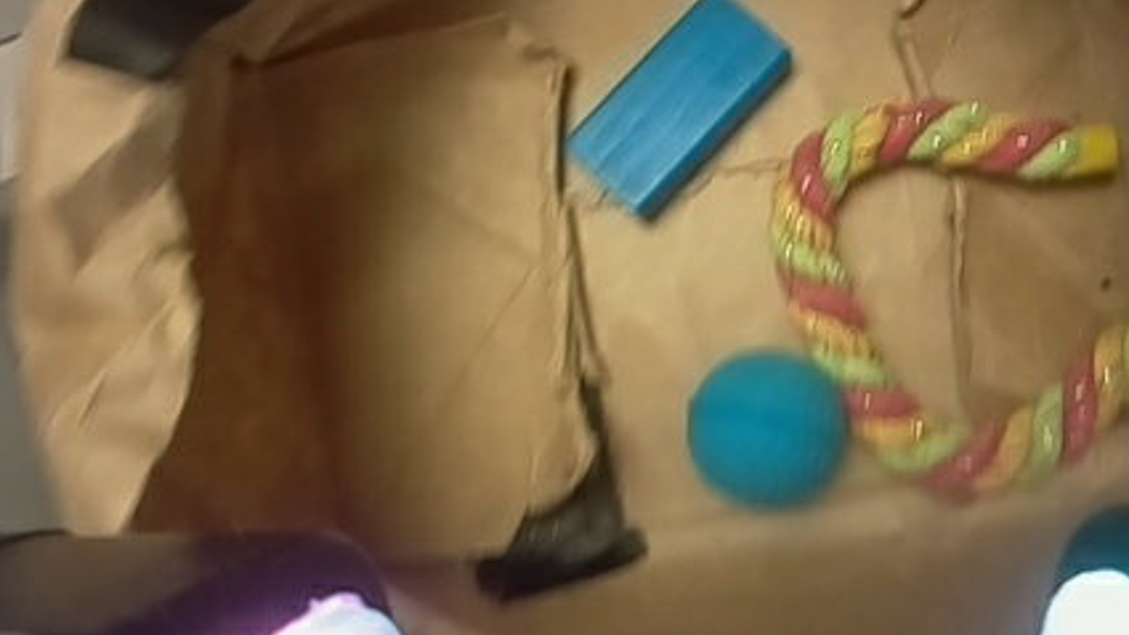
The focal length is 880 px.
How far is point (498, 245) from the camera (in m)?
0.253
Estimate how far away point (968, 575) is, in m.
0.224
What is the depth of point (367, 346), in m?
0.255
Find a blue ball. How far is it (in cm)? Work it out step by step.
Position in the image: (769, 429)
Opposite edges: (689, 430), (848, 430)
Span in pixels = 848 - 689 = 159 px
Real span: about 4.0 cm
Depth = focal length * real span / span in pixels = 880 * 4.0 / 159 = 22.1 cm
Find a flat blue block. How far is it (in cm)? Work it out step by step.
Position in the image: (678, 104)
Opposite edges: (602, 187), (759, 21)
Span in pixels = sqrt((759 - 602)^2 + (187 - 21)^2) = 228 px
Real span: about 6.2 cm
Depth = focal length * real span / span in pixels = 880 * 6.2 / 228 = 23.9 cm
